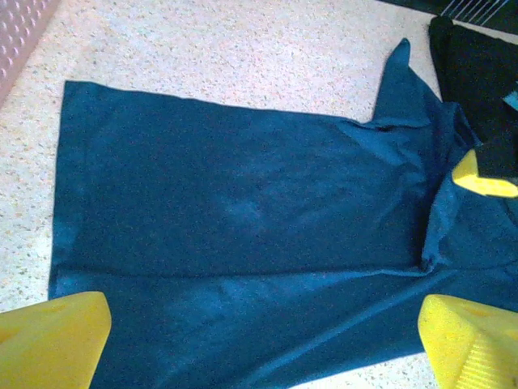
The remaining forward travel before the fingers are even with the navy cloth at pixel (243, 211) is 0.23 metres.
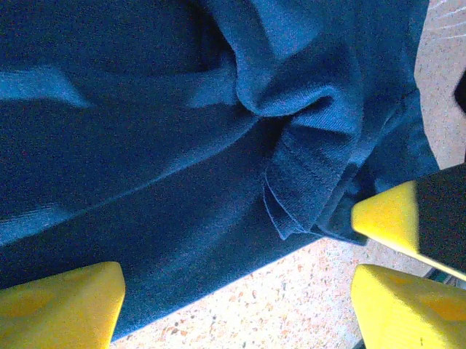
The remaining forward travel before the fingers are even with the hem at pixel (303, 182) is 0.04 metres.
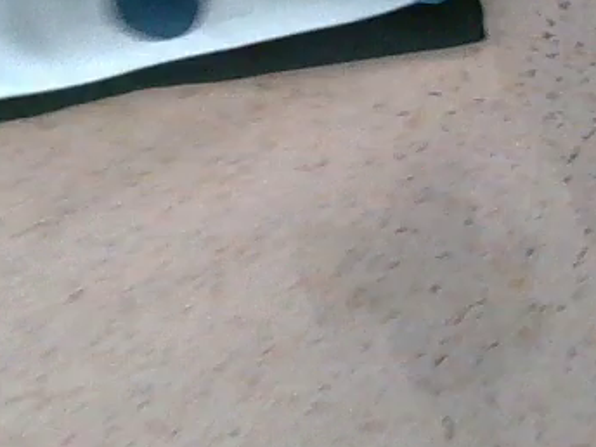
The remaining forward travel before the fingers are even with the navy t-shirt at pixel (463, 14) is 0.16 metres.
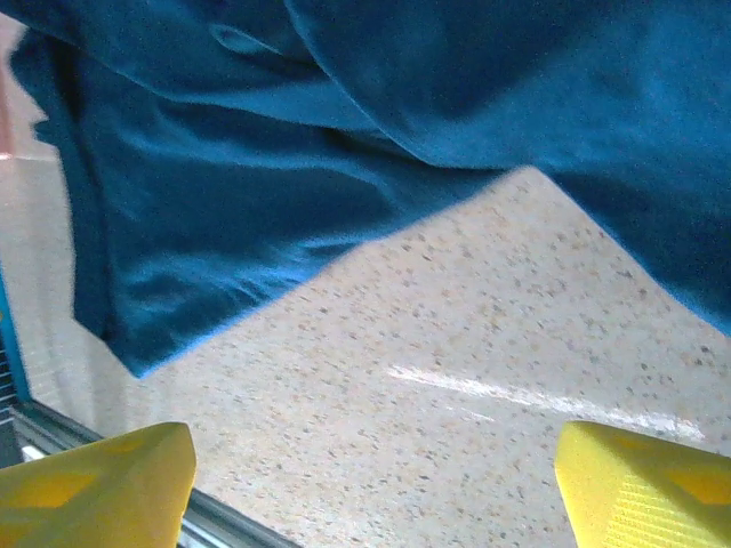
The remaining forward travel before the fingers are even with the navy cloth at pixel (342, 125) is 0.15 metres.
